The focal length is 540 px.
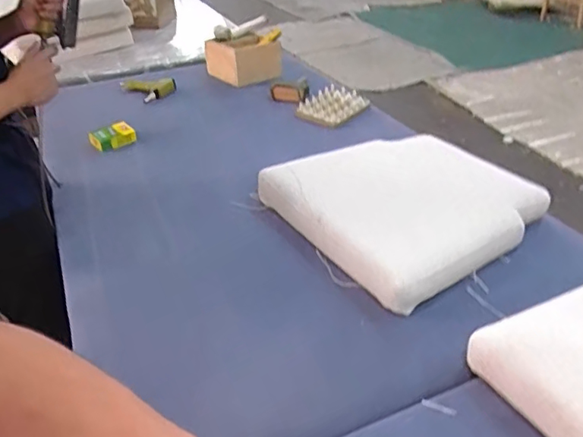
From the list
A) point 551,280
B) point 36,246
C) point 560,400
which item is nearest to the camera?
point 560,400

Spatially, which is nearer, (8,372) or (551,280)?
(8,372)

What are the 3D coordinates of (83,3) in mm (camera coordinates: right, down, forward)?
(-774, -802, 1999)

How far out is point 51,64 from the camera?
3.504 feet

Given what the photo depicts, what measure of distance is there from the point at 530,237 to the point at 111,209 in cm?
95.6

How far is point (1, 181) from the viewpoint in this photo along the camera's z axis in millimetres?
1142

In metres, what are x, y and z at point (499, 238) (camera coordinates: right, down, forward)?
(0.401, 0.039, 1.031)

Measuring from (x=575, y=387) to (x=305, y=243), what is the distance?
54.3 centimetres

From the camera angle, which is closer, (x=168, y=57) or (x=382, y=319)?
(x=382, y=319)

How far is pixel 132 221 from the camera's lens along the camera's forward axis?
1241 mm

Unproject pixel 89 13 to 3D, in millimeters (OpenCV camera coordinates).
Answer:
(-778, -790, 2062)

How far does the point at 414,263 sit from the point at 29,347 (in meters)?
0.717

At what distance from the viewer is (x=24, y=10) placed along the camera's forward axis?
109.7cm

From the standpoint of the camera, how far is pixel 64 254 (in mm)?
1146

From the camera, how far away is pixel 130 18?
230.5 cm

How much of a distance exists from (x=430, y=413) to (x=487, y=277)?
33.7cm

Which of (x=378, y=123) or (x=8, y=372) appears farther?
(x=378, y=123)

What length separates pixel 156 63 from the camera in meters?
2.273

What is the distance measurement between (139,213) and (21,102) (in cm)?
35.0

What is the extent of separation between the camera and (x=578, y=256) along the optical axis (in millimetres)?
1101

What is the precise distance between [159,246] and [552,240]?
829mm

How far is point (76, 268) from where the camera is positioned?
112.2 centimetres

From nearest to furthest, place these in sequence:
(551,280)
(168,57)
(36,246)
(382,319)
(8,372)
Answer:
(8,372) < (382,319) < (551,280) < (36,246) < (168,57)
